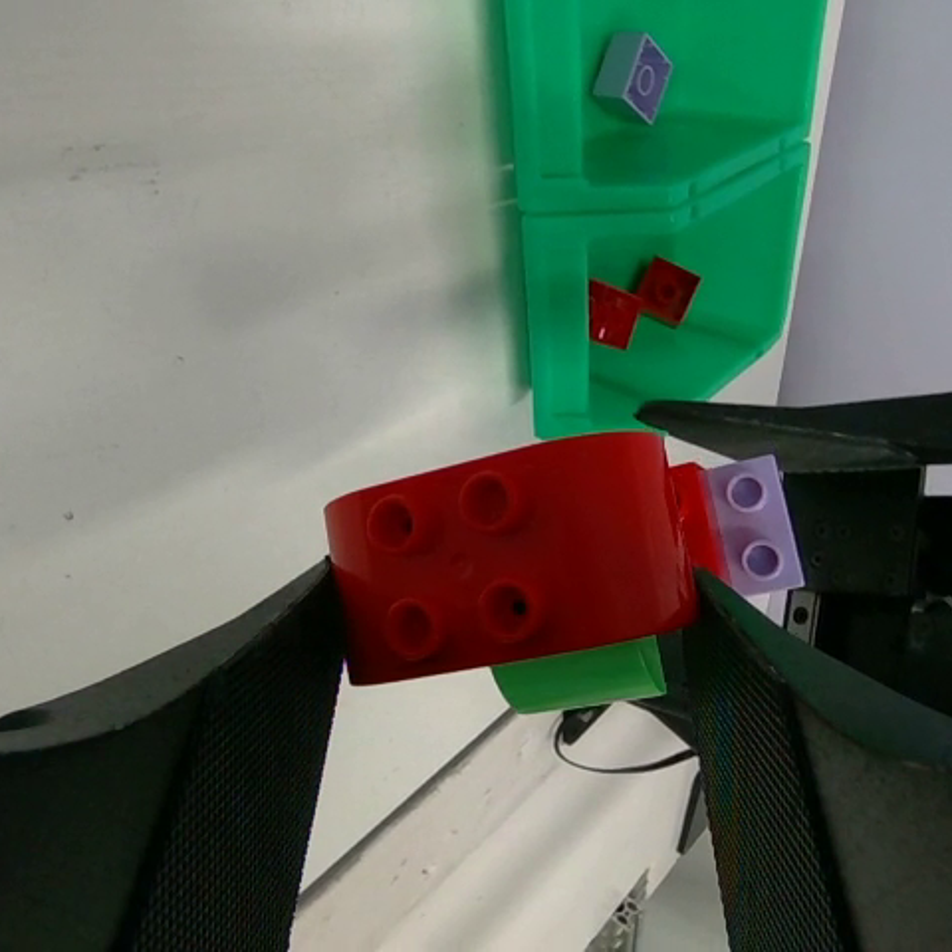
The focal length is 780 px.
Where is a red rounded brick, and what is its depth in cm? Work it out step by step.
Pixel: (512, 558)
Edges: (340, 586), (676, 525)
Size in the image = √((676 - 340)² + (586 - 525)²) = 341 px
Physical size ≈ 5.6 cm
Depth = focal length · physical size / size in the image = 780 · 5.6 / 341 = 12.8 cm
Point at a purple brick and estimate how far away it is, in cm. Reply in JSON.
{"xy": [635, 76], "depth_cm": 37.3}
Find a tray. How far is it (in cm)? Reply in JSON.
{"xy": [560, 296], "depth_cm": 36.4}
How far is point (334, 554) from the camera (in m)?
0.132
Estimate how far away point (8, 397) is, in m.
0.233
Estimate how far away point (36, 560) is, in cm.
25.6
